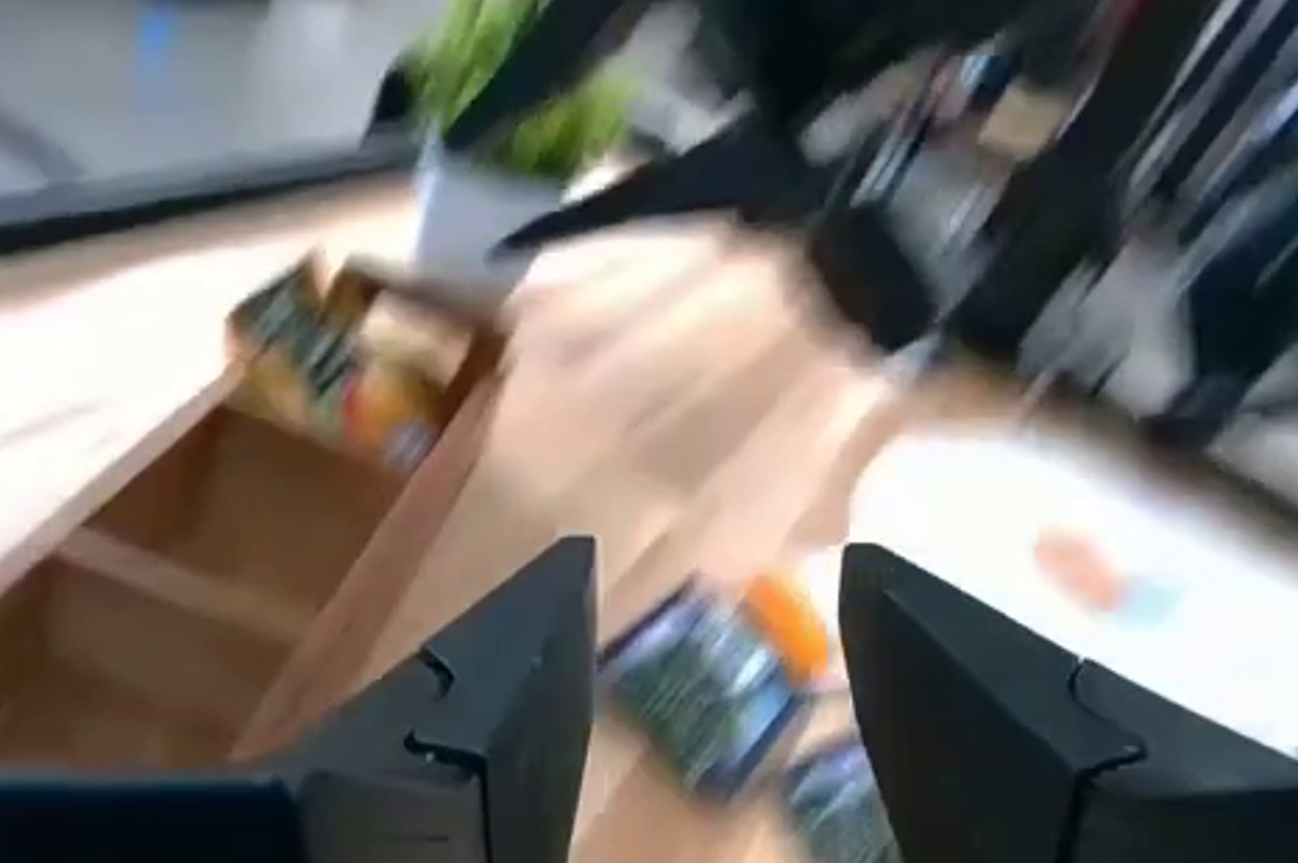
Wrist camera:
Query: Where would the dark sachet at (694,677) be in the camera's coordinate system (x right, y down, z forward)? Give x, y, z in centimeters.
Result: (1.4, 8.9, 32.6)
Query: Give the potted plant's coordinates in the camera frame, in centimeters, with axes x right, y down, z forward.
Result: (-7.6, -11.7, 43.3)
